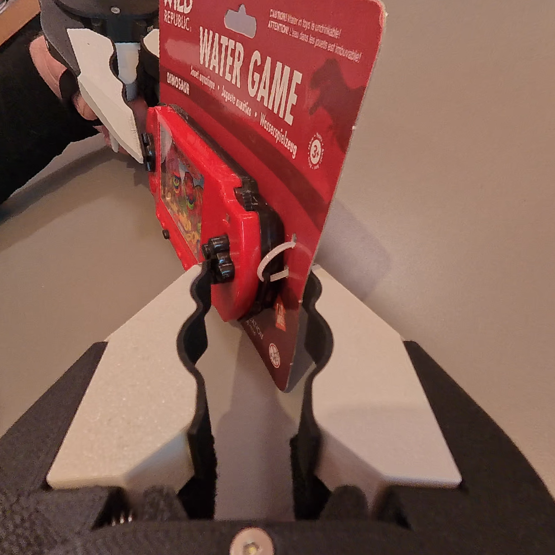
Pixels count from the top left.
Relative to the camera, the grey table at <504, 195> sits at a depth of 18.5 centimetres.
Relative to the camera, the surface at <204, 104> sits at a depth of 18.7 centimetres.
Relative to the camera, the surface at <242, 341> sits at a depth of 19.8 centimetres.
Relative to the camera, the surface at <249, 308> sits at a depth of 15.1 centimetres.
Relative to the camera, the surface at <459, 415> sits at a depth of 7.4 centimetres.
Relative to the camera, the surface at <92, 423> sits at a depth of 6.7 centimetres.
